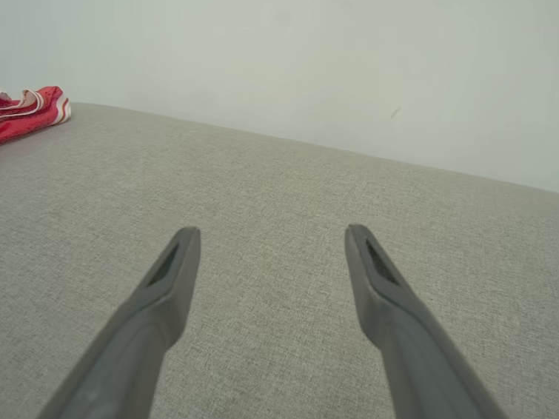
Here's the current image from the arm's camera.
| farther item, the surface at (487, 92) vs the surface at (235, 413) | the surface at (487, 92) |
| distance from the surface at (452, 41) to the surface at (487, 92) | 3.5 inches |
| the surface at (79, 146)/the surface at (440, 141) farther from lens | the surface at (440, 141) |
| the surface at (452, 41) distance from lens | 20.0 inches |
